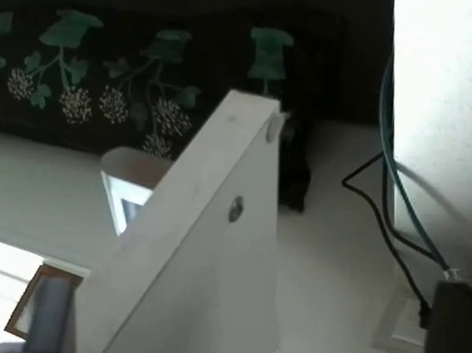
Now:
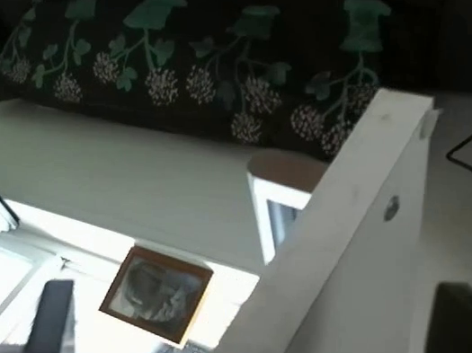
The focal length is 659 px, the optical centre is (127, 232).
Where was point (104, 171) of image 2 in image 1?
[16, 187]
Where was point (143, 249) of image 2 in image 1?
[51, 267]
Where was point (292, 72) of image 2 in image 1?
[201, 96]
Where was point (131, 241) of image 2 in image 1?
[40, 259]
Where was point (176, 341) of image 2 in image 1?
out of view
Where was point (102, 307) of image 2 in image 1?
[8, 327]
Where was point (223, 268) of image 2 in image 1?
hidden
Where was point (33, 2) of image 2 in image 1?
out of view
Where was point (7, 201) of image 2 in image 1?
out of view
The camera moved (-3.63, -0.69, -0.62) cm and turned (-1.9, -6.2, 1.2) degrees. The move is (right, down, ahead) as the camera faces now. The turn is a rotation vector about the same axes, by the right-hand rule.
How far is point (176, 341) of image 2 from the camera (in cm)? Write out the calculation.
Match in image 1: out of view, so can't triangulate
Depth by eye ≈ 116.3 cm
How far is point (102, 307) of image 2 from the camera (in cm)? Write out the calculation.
Match in image 1: (8, 327)
Lens distortion: small
Corrected for the turn = (8, 327) rotated by (1.9, 6.2, -1.2) degrees = (83, 305)
Shift in x = 83 - 102 = -19 px
Pixels from centre = 83 - 127 = -44 px
Depth = (focal length · move right - pixels from centre · move ahead) / shift = (659 · (-3.63) - (-44) · (-0.62)) / (-19) = (-2392.17 - 27.28) / (-19) = -2419.45 / (-19) = 127.3 cm
